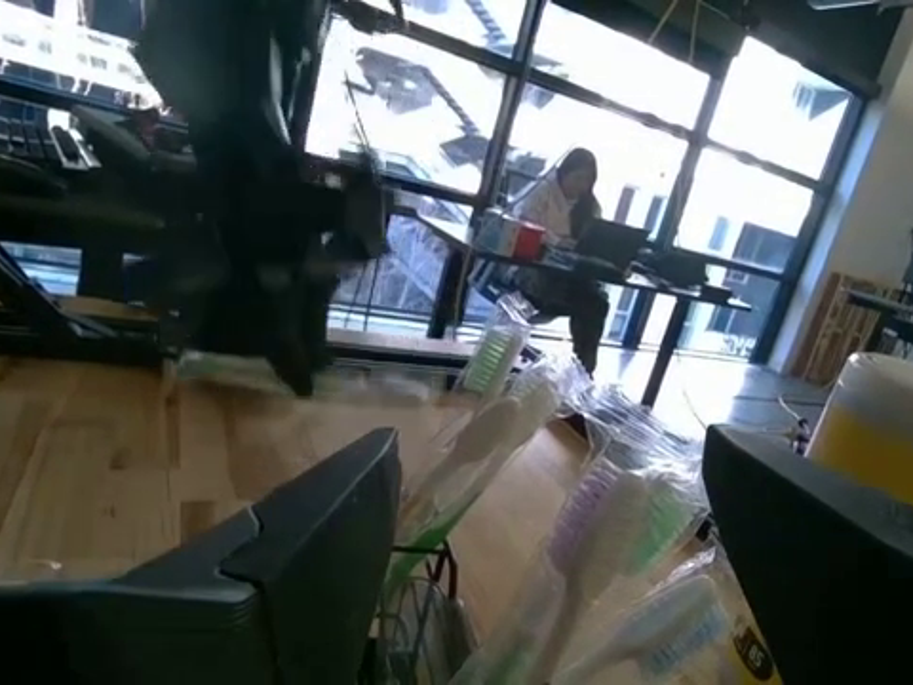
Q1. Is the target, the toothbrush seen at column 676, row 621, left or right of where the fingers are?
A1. My answer: right.

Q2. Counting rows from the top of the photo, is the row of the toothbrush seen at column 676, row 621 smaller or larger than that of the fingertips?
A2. The row number is larger for the toothbrush seen at column 676, row 621.

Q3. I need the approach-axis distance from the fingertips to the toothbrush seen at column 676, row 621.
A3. 1.3 inches more.

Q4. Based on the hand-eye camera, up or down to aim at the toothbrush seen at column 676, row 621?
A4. Down, in the camera frame.

